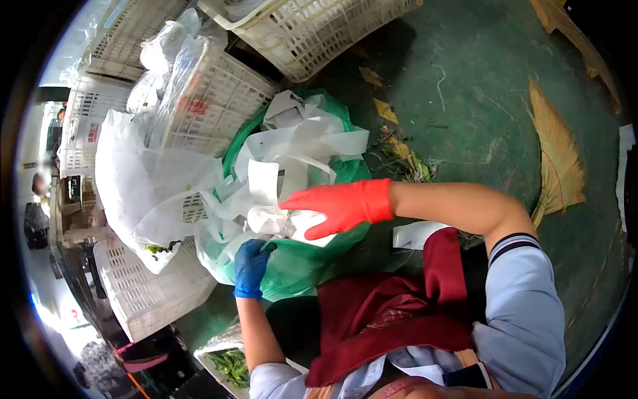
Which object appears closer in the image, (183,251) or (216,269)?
(216,269)

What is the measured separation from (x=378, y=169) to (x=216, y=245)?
555 mm

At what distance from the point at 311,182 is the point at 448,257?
34.3 centimetres

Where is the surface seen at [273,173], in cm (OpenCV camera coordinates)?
(-10.8, -5.0, 38.6)

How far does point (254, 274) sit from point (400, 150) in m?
0.533

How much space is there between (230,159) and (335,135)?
0.294 metres

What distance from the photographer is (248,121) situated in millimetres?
534

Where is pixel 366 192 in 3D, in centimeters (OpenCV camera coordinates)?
(4.7, -0.8, 24.9)

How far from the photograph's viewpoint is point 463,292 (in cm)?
26.2

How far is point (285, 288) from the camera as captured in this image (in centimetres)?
45.4

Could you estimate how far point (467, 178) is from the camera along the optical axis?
54.5 centimetres

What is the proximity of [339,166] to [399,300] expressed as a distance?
36.2cm

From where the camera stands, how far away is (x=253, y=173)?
1.267 feet

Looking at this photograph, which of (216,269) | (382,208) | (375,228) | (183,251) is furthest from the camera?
(183,251)

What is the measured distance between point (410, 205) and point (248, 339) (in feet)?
1.239

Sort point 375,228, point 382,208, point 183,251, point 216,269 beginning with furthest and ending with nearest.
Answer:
point 183,251, point 375,228, point 216,269, point 382,208

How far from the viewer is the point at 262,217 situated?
0.407 m

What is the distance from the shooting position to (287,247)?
43.8 cm

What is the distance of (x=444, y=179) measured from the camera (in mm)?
558

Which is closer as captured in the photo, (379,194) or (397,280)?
(379,194)

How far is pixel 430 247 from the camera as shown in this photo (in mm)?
388

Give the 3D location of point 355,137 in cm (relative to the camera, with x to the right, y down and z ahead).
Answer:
(6.9, -16.2, 52.0)
